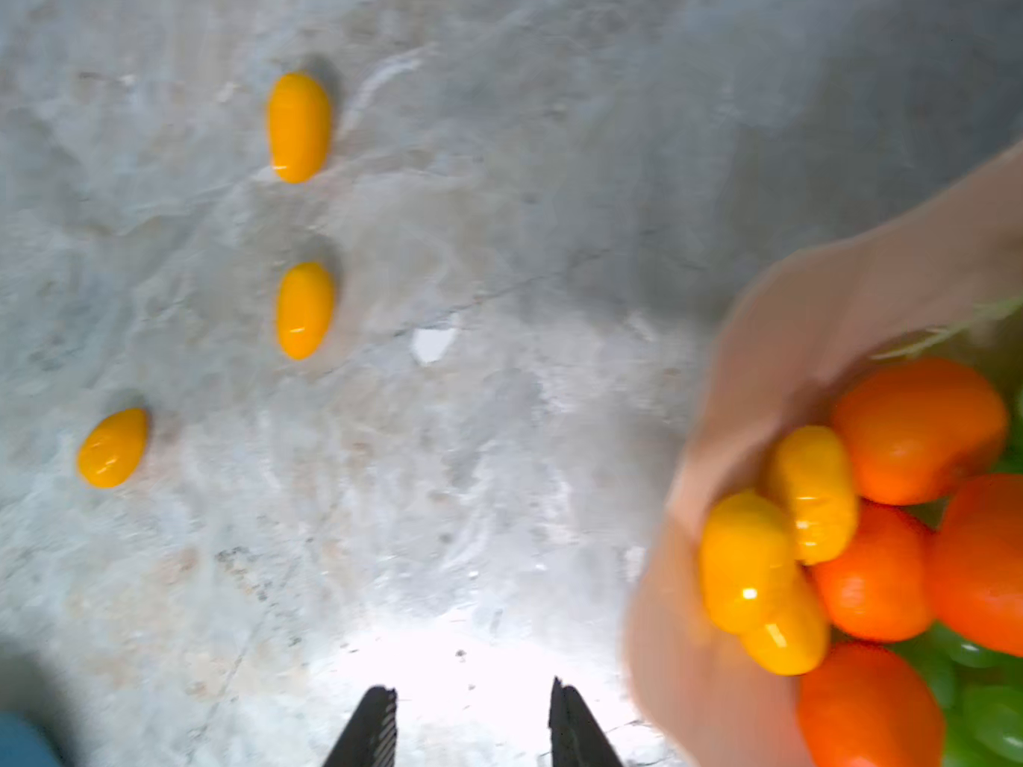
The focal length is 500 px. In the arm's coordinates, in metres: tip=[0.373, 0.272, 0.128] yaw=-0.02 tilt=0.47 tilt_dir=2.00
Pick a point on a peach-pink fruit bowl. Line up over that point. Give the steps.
Peach-pink fruit bowl: at (746, 405)
Spot straight below the gripper: (524, 543)
Error right in the picture ≈ 0.069 m
Error up in the picture ≈ 0.055 m
Picture right, in the arm's axes = (cos(yaw), sin(yaw)) = (cos(-0.02), sin(-0.02)) = (1.000, -0.020)
Picture up, in the arm's axes = (-sin(yaw), cos(yaw)) = (0.020, 1.000)
Move = error right * picture right + error up * picture up = 0.069 * (1.000, -0.020) + 0.055 * (0.020, 1.000) = (0.070, 0.054) m
Goal = tip + move = (0.373, 0.272) + (0.070, 0.054) = (0.443, 0.326) m
Distance to move = sqrt(0.070^2 + 0.054^2) = 0.088 m
Lined up before moving (within 0.02 m)? 0.088 >= 0.02, so no
